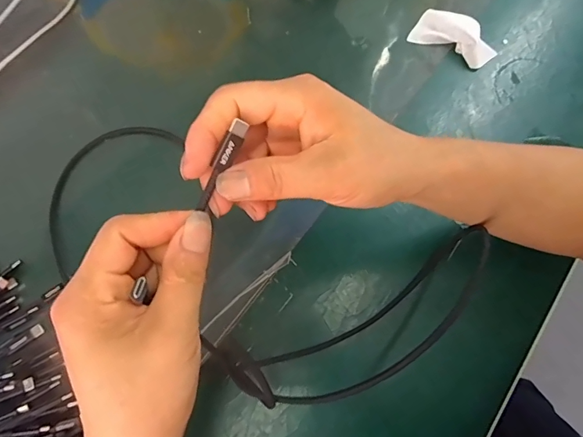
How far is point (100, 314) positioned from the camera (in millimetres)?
184

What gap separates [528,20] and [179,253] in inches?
18.62

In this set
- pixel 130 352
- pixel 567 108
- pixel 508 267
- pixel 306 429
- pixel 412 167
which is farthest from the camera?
pixel 567 108

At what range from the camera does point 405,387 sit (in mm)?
352

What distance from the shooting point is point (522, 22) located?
442 millimetres

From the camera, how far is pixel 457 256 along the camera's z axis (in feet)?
1.197

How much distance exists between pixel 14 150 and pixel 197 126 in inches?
11.29

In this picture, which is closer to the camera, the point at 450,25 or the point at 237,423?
the point at 237,423

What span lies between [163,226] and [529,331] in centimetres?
32.4

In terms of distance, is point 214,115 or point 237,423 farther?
point 237,423

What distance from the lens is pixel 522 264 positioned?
359mm

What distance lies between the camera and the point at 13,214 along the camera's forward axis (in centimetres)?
36.8

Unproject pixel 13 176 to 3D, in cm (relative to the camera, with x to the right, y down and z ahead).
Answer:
(-24.9, -3.8, 37.8)

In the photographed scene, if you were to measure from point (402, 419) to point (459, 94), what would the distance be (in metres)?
0.314

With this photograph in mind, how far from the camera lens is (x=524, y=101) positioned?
412 millimetres

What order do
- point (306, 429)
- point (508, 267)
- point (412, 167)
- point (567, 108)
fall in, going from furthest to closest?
point (567, 108)
point (508, 267)
point (306, 429)
point (412, 167)

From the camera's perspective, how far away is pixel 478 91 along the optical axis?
41.6 centimetres

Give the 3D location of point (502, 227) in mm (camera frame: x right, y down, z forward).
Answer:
(151, 6, 287)

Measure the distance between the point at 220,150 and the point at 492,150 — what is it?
0.170 metres

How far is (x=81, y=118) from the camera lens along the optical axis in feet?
1.319

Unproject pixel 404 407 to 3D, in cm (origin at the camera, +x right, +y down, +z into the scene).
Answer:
(9.4, 15.6, 34.6)

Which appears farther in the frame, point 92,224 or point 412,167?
point 92,224

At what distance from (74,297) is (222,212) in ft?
0.242
